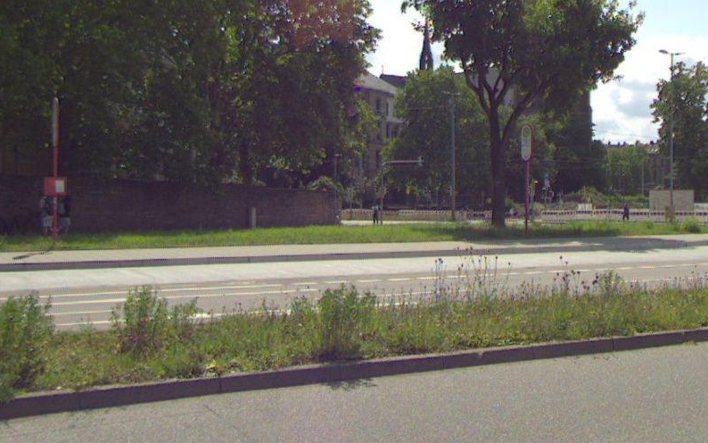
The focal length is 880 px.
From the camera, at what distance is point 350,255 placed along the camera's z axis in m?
21.1

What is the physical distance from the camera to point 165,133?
39.5 m

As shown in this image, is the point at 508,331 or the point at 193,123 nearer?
the point at 508,331

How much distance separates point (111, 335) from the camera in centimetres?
727

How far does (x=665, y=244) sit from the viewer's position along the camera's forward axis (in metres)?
26.1

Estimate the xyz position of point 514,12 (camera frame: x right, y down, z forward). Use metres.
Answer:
(6.26, -7.83, 34.13)

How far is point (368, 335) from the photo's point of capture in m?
7.88

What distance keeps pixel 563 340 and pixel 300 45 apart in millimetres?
38844

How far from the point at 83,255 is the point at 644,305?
517 inches

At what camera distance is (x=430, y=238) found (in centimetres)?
2495

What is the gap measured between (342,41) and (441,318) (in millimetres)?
38889

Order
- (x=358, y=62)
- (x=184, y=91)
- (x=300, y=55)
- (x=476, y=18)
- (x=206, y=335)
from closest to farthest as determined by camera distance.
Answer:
1. (x=206, y=335)
2. (x=476, y=18)
3. (x=184, y=91)
4. (x=300, y=55)
5. (x=358, y=62)

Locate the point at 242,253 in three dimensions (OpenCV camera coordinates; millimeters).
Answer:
(-2654, 708, 20884)

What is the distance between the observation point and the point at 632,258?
21.1 m

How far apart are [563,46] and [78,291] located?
78.3ft

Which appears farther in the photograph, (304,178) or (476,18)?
(304,178)

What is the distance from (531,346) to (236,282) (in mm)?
8013

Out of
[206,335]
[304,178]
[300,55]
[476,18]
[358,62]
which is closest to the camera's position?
[206,335]

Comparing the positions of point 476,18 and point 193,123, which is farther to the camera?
point 193,123

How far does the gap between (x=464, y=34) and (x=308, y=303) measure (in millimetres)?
27750

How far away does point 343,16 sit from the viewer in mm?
46006

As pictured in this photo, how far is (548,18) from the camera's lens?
32.4 meters

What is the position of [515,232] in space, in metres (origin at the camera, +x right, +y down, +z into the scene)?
(5.18, 0.32, 28.22)
